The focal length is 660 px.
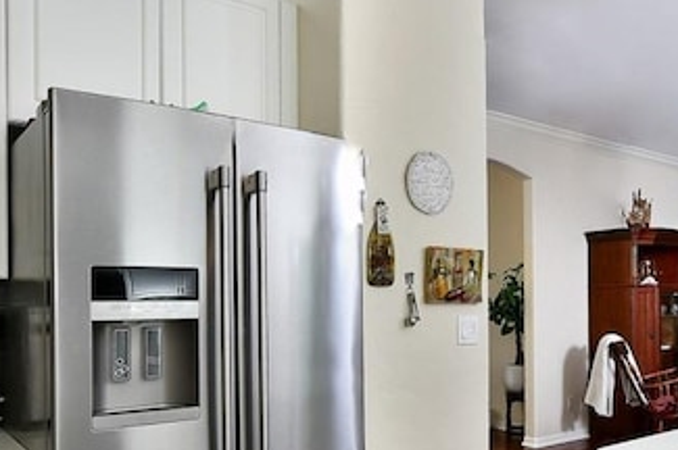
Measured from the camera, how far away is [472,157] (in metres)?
2.59

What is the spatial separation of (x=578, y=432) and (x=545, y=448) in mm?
537

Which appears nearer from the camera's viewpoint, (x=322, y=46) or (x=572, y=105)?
(x=322, y=46)

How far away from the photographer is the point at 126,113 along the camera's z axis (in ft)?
5.37

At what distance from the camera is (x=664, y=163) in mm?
6648

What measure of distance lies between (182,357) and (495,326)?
482cm

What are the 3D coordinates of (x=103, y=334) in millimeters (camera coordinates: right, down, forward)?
(-580, 273, 1619)

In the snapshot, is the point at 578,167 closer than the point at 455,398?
No

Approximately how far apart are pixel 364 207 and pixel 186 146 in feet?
2.25

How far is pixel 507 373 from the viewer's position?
18.3ft

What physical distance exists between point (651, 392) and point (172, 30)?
14.6 feet

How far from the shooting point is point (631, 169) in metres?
6.31

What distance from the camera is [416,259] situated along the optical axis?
2.39 m

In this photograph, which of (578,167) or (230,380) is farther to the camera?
(578,167)

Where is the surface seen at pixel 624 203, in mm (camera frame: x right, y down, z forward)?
(2704, -195, 6229)

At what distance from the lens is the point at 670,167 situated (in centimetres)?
674

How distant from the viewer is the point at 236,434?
1688 mm

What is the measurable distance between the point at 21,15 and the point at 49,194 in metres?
0.69

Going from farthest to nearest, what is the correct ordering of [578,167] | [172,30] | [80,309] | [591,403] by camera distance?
[578,167]
[591,403]
[172,30]
[80,309]

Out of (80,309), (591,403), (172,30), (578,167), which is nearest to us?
(80,309)

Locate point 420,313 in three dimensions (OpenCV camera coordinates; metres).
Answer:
(0.30, 0.32, 2.37)

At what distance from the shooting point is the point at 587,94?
4.62 meters

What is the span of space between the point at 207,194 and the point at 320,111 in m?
0.75
